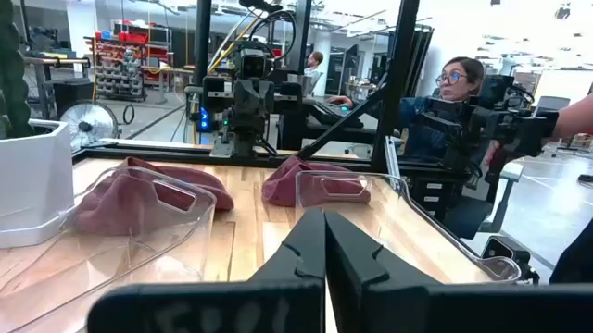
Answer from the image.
The off-center distance of the container at x=159, y=245 from the gripper centerline is 6.8 inches to the left.
I need to move sideways to line up with the potted cactus at x=35, y=157, and the move is 13.2 inches to the left.
The gripper's vertical error to the container at x=159, y=245, expressed in its own frame, is 5.8 inches down.
Ignoring sideways offset, the potted cactus at x=35, y=157 is ahead of the fingertips along the gripper's pointing direction by 9.8 inches.
The approach depth from the fingertips to the container at x=159, y=245 is about 7.8 inches.
